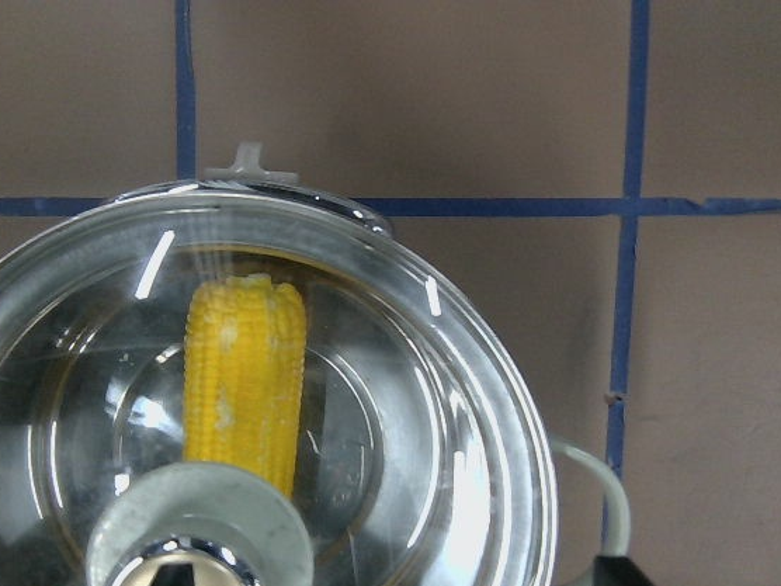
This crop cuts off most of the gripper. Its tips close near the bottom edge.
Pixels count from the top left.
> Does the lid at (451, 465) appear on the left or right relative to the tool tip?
right
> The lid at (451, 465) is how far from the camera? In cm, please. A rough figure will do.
29 centimetres
